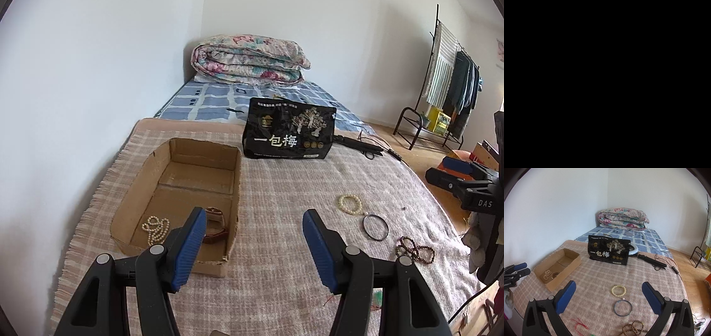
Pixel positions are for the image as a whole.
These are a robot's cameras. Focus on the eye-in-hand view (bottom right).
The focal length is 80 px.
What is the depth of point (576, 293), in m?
0.294
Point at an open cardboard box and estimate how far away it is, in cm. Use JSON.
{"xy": [575, 263], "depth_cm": 39.5}
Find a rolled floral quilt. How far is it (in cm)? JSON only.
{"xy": [623, 219], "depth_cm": 102.4}
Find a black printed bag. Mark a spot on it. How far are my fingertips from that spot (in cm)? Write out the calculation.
Where the fingertips would meet: pixel (608, 279), depth ≈ 12.9 cm
Black printed bag: pixel (608, 251), depth ≈ 43.6 cm
Ahead = object depth − fingertip depth = 43.6 − 12.9 = 30.7 cm
Right of the fingertips ≈ 0.3 cm
Down from the fingertips ≈ -7.2 cm
Straight-line distance = √(ahead² + right² + down²) = √(30.7² + 0.3² + (-7.2)²) = 31.5 cm
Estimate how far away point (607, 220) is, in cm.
107.3
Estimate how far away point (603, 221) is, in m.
1.095
